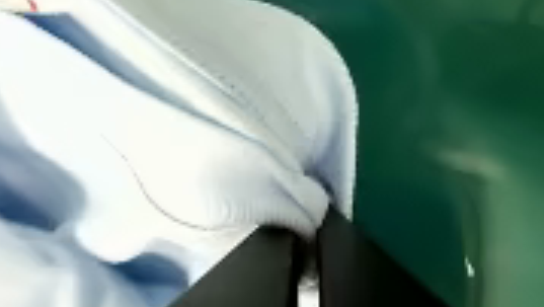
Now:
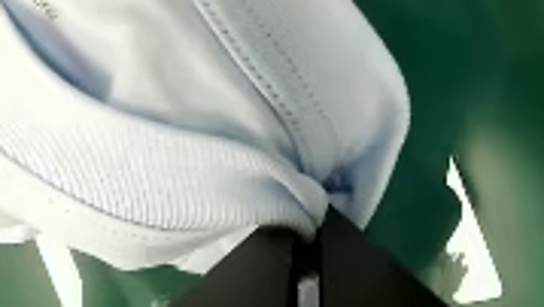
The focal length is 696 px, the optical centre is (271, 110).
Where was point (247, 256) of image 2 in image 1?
on the gripper
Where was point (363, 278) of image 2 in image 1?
on the gripper
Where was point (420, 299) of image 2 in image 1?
on the gripper
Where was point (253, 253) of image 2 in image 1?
on the gripper
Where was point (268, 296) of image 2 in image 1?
on the gripper
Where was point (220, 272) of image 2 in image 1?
on the gripper
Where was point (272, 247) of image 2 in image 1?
on the gripper
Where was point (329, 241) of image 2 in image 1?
on the gripper
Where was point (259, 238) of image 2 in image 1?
on the gripper
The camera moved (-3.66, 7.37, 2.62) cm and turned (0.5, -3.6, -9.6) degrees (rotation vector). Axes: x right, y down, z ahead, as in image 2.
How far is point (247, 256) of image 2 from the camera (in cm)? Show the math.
Match in image 1: it moves with the camera, so can't triangulate
Estimated depth ~ 13.1 cm
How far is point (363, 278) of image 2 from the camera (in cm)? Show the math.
Match in image 1: it moves with the camera, so can't triangulate
Estimated depth ~ 12.1 cm
